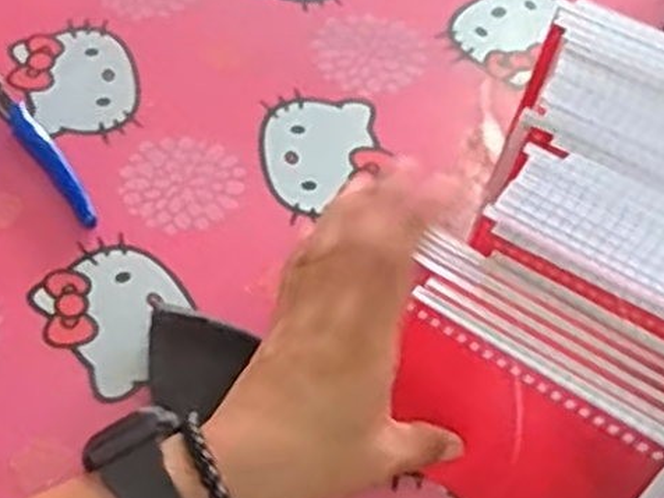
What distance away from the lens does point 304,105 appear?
54.6cm

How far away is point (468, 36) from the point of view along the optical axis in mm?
581

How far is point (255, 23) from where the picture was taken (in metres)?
0.57

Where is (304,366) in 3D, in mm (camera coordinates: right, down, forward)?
(-11, 46, 372)

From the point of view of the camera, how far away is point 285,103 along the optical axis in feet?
1.79

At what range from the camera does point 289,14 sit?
580 millimetres

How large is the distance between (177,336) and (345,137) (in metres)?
0.16

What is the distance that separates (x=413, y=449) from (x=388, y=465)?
0.070ft

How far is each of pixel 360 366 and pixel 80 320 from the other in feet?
0.56

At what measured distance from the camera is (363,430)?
36.4 centimetres

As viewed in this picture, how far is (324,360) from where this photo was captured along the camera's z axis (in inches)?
14.53

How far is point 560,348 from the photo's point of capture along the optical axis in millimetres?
408

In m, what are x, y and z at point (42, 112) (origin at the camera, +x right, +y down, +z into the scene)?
(-0.168, -0.079, 0.530)

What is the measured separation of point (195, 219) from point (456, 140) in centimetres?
15.8

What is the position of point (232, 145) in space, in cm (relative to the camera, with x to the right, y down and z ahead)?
(-5.7, -5.8, 52.7)

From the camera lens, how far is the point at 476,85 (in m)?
0.56
